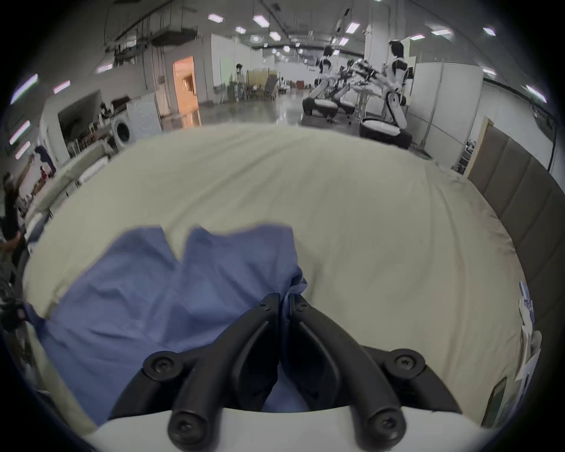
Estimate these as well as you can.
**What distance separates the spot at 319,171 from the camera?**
35.1 centimetres

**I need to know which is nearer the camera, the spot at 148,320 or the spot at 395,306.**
the spot at 148,320

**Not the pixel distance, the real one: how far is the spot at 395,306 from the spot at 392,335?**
3.6 centimetres

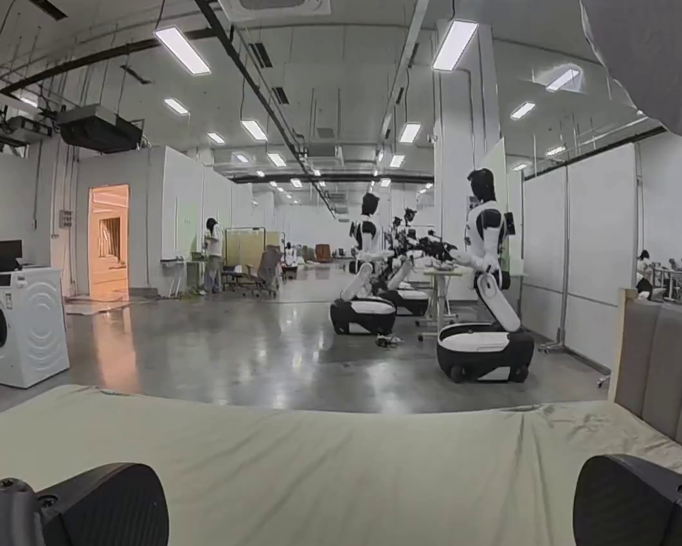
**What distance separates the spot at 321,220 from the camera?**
813.2 centimetres

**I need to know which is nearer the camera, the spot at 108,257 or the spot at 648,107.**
the spot at 648,107

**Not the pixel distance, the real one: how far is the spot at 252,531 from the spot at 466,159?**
636.6 centimetres

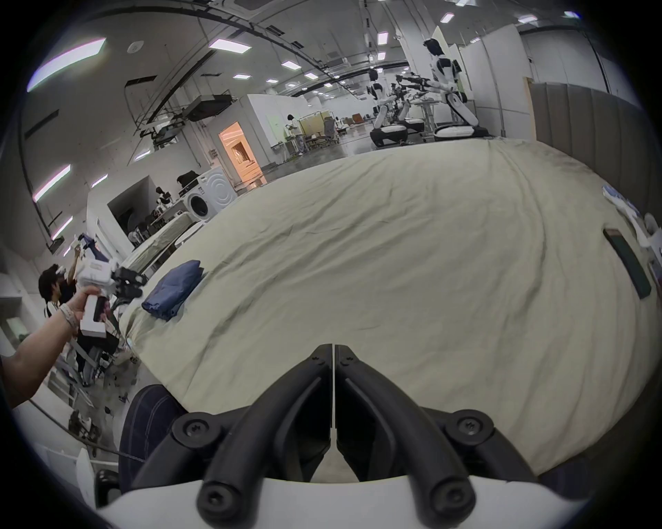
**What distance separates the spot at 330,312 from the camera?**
23.1 centimetres

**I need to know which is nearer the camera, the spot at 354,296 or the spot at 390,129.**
the spot at 354,296

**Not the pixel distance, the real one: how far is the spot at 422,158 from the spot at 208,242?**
85.2 centimetres

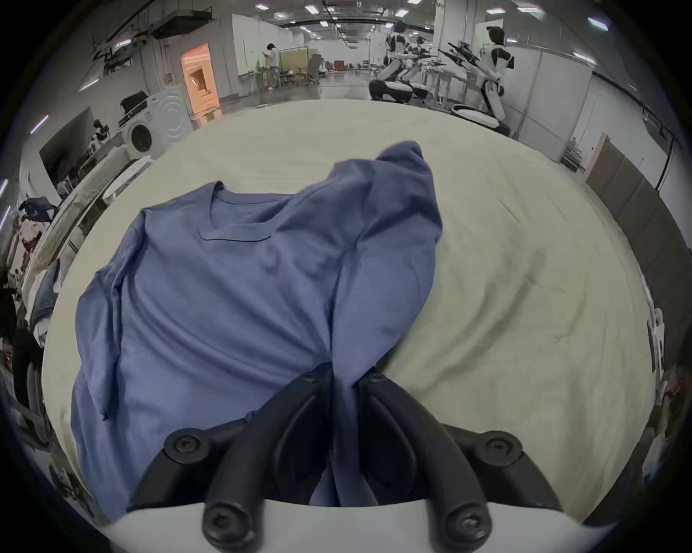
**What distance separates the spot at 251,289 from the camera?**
12.1 centimetres

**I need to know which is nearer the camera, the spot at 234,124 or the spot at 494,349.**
the spot at 494,349

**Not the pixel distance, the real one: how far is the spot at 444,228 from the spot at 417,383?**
14.9 centimetres

